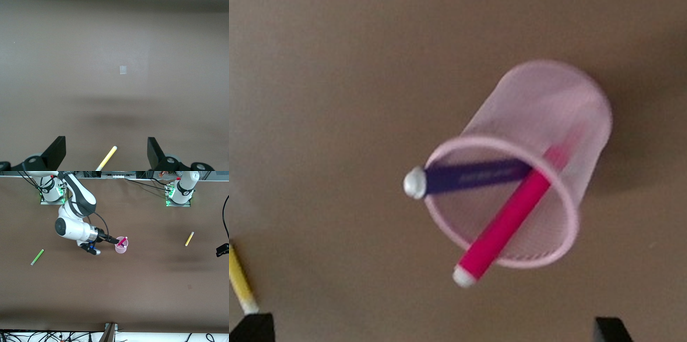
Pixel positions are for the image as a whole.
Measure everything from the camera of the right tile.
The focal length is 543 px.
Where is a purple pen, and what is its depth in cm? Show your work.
Pixel: (471, 177)
Endpoints: (403, 184), (528, 171)
Size in pixels = √((528 - 403)² + (184 - 171)²) = 126 px
True size ≈ 6.7 cm
Distance from the camera = focal length · true size / size in pixels = 543 · 6.7 / 126 = 28.9 cm
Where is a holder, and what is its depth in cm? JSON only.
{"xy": [573, 120], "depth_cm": 31.7}
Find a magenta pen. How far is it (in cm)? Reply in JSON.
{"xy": [508, 221], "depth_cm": 27.6}
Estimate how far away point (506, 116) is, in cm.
29.4
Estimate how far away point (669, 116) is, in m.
0.321
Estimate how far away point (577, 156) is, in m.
0.294
